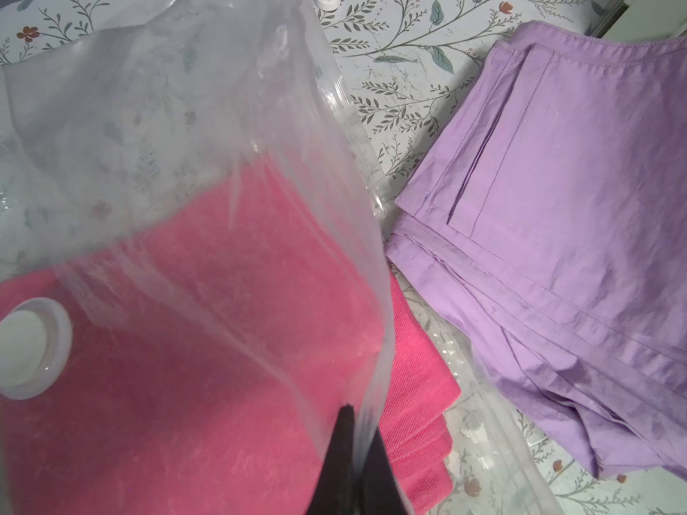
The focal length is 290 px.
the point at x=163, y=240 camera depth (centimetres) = 20.8
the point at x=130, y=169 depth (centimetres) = 24.8
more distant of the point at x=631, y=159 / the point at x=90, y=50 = point at x=90, y=50
